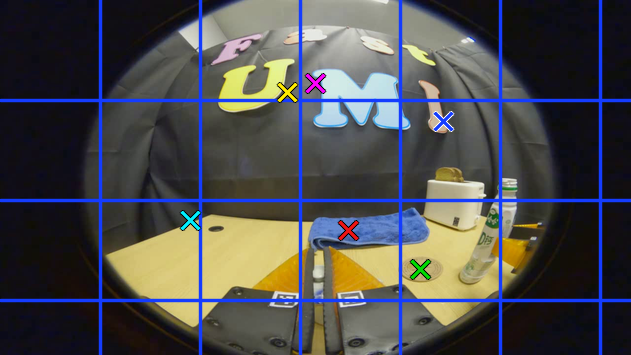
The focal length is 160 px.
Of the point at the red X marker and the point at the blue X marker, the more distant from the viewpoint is the point at the blue X marker.
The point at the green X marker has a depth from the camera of 8.6 inches.
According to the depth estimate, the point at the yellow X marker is 21.7 inches from the camera.
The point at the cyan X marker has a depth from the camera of 23.8 inches.
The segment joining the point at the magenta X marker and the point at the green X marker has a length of 30.4 inches.
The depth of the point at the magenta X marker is 21.8 inches.
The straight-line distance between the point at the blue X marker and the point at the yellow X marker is 28.6 inches.
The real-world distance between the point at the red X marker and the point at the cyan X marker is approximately 30.6 inches.
